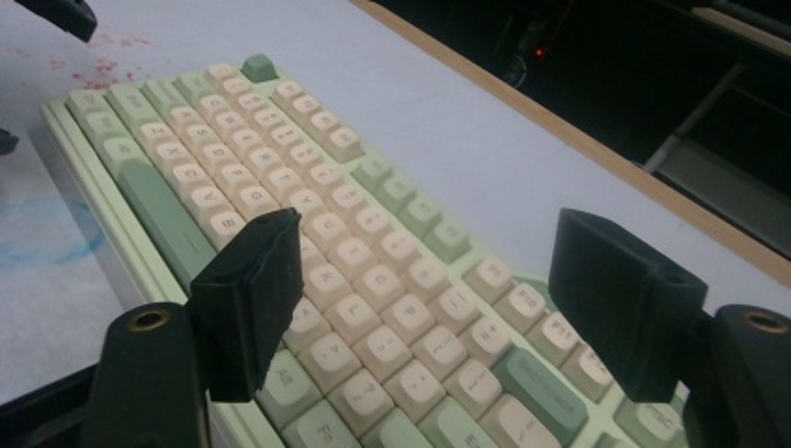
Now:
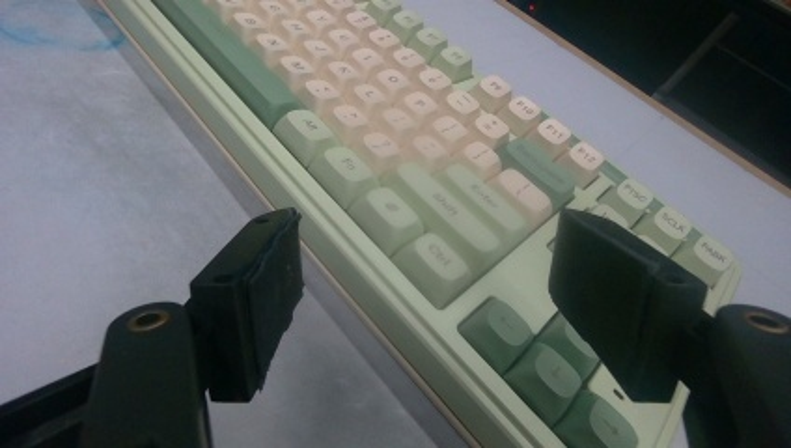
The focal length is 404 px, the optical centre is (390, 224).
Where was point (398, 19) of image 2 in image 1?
[388, 188]
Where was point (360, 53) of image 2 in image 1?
[346, 246]
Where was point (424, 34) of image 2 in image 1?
[416, 206]
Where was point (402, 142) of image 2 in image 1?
[388, 377]
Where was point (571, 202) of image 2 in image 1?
[584, 427]
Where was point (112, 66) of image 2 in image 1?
[86, 279]
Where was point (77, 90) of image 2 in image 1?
[44, 324]
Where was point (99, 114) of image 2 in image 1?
[64, 356]
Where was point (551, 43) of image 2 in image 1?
[557, 145]
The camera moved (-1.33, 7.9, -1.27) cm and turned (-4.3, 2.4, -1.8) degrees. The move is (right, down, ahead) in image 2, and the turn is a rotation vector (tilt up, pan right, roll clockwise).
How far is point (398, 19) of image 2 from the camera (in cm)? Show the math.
Match in image 1: (388, 188)
Lens distortion: small
Corrected for the turn = (388, 188) rotated by (4.3, -2.4, 1.8) degrees = (373, 157)
Parallax in y = 157 - 19 = 138 px
Pixels from centre = 157 - 224 = -67 px
Depth = (focal length · move down - pixels from centre · move ahead) / parallax = (404 · 7.9 - (-67) · (-1.27)) / 138 = (3191.6 - 85.09) / 138 = 3106.51 / 138 = 22.5 cm
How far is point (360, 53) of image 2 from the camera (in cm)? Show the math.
Match in image 1: (346, 246)
Lens distortion: small
Corrected for the turn = (346, 246) rotated by (4.3, -2.4, 1.8) degrees = (329, 214)
Parallax in y = 214 - 53 = 161 px
Pixels from centre = 214 - 224 = -10 px
Depth = (focal length · move down - pixels from centre · move ahead) / parallax = (404 · 7.9 - (-10) · (-1.27)) / 161 = (3191.6 - 12.7) / 161 = 3178.9 / 161 = 19.7 cm
